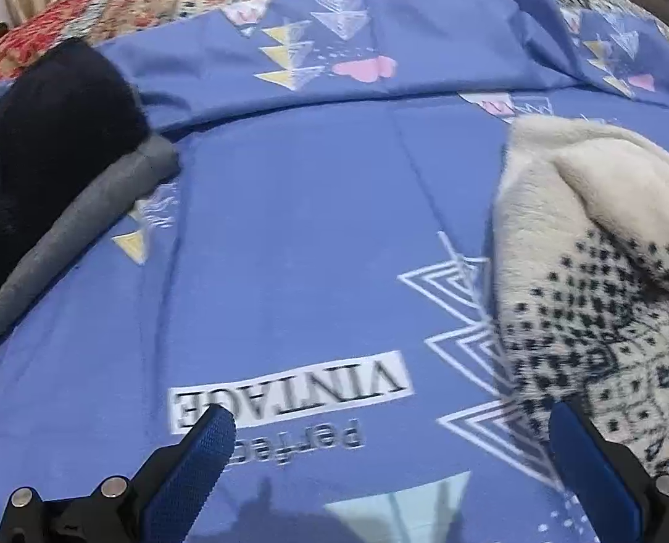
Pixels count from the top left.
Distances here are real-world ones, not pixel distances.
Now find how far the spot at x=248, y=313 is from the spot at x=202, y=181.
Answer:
approx 19.4 cm
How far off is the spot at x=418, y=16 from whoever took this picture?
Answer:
Looks like 46.7 cm.
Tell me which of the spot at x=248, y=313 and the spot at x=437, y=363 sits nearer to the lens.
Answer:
The spot at x=437, y=363 is closer.
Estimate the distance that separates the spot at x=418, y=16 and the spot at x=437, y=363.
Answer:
About 49.9 cm apart.
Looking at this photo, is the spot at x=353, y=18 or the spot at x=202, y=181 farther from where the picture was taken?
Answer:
The spot at x=353, y=18 is further.
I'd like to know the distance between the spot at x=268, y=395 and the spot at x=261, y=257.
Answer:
Roughly 12.5 cm in a straight line.
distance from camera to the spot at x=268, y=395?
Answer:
Approximately 24.7 cm.
